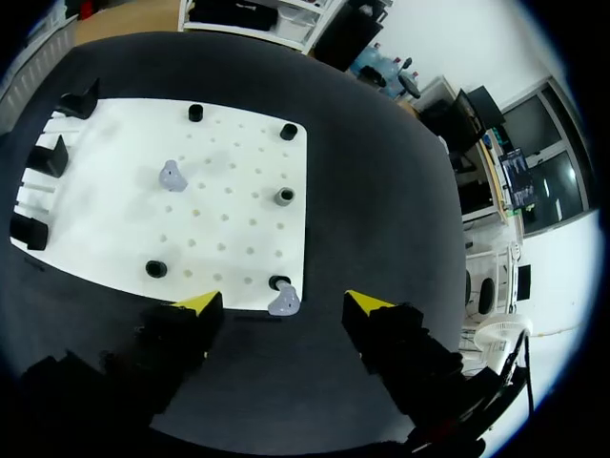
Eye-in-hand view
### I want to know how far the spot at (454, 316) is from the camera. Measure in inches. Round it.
From where the picture was taken, the spot at (454, 316) is about 9 in away.

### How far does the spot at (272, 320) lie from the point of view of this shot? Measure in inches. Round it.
The range from the camera to the spot at (272, 320) is 5 in.

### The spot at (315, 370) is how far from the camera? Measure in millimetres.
The spot at (315, 370) has a depth from the camera of 134 mm.

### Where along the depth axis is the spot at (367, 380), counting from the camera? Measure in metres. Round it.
The z-distance from the camera to the spot at (367, 380) is 0.15 m.

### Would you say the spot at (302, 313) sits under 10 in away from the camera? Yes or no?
yes

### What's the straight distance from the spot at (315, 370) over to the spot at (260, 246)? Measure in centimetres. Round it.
The estimated distance from the spot at (260, 246) to the spot at (315, 370) is 11 cm.

